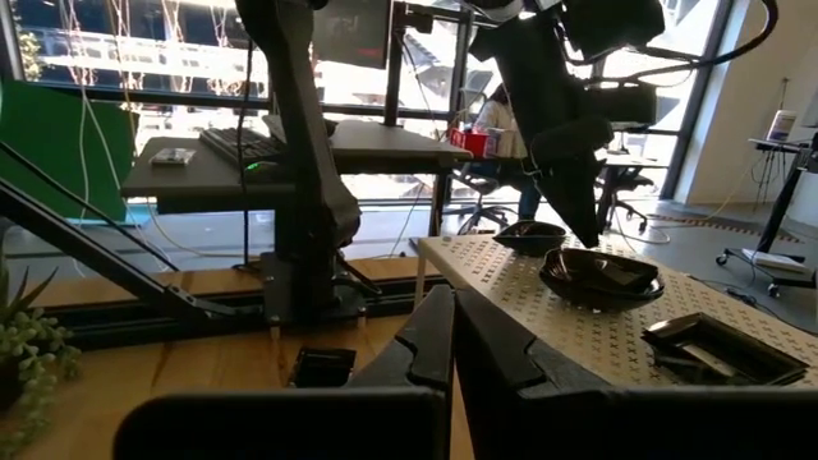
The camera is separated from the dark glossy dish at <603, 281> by thirty-two centimetres.
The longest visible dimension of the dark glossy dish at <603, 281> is nine centimetres.
